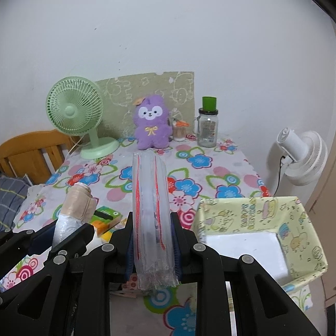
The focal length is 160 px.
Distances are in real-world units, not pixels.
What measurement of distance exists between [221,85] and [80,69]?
616mm

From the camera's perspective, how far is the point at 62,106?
0.40 meters

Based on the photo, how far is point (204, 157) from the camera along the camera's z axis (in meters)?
0.53

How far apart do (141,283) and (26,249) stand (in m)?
0.10

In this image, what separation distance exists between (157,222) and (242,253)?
0.24m

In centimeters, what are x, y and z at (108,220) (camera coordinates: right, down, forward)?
(-11.5, 10.2, 28.2)

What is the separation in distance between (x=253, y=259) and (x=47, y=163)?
3.445 feet

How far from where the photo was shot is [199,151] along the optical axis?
1.882 feet

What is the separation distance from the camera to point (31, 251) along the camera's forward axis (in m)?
0.08

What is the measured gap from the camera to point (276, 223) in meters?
0.24

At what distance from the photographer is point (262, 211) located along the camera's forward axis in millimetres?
232

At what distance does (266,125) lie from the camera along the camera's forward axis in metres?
0.68

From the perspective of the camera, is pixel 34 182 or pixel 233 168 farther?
pixel 34 182

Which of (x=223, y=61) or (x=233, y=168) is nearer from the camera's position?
(x=233, y=168)

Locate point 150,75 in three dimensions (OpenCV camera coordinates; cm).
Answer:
(-6.4, -38.1, 57.4)

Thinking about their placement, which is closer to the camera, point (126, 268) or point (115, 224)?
point (126, 268)

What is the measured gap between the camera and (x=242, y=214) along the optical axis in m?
0.23

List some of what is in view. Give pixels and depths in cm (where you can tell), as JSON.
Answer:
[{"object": "white fan", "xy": [301, 158]}, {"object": "clear zip-bag pack", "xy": [151, 186]}, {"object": "roll", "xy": [78, 203], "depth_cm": 12.4}, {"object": "open pale yellow fabric box", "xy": [309, 232]}]
